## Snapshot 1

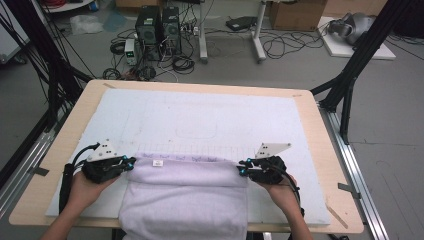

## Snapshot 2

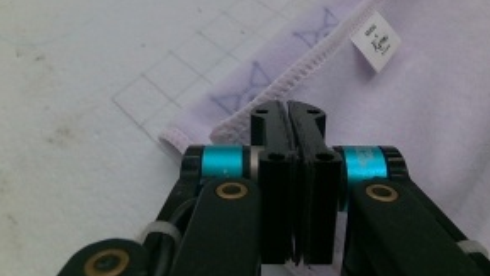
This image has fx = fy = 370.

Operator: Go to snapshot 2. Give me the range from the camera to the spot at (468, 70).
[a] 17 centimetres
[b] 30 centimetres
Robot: [a] 17 centimetres
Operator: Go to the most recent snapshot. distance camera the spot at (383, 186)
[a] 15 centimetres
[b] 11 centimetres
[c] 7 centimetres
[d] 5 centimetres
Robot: [c] 7 centimetres
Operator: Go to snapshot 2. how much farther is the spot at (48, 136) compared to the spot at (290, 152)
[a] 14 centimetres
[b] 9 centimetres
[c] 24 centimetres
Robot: [b] 9 centimetres
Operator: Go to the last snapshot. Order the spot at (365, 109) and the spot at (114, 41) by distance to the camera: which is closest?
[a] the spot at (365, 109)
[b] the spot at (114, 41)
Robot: [a] the spot at (365, 109)
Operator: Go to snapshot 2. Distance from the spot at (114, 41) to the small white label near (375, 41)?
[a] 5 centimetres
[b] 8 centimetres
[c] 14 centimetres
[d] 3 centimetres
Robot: [c] 14 centimetres
